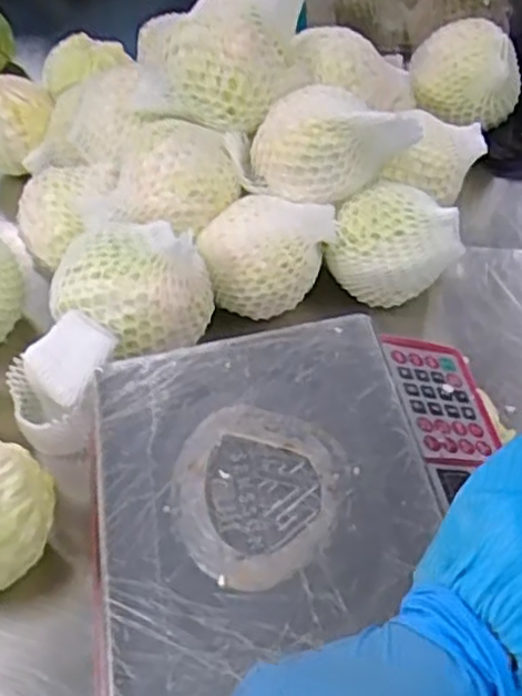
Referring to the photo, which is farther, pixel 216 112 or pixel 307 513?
pixel 216 112

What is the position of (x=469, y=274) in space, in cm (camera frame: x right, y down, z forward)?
(23.2, -8.2, 81.9)

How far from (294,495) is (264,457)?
3.9cm

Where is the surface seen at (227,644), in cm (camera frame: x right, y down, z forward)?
(-1.9, 17.5, 43.9)

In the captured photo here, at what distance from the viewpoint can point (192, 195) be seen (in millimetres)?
710

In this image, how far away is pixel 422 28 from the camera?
102.9 centimetres

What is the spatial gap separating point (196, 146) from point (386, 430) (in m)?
0.35

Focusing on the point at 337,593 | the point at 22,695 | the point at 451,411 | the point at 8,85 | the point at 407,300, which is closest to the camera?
the point at 337,593

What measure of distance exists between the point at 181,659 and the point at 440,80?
0.75 metres

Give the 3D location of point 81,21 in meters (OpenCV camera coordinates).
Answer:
(-0.373, -0.684, 1.633)

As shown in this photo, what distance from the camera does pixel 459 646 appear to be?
0.25m

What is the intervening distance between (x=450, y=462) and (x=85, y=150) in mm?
510

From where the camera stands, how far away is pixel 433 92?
36.16 inches

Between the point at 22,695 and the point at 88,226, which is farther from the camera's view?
the point at 88,226

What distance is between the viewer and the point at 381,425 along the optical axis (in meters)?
0.53

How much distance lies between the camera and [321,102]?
2.305ft

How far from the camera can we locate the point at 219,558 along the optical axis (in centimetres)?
47.8

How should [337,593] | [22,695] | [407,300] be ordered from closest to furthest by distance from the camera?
[337,593]
[22,695]
[407,300]

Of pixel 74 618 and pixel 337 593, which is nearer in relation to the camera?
pixel 337 593

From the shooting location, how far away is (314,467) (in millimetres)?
517

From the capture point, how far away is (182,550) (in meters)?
0.48

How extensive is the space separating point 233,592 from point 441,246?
15.71 inches

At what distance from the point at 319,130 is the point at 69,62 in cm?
44.0
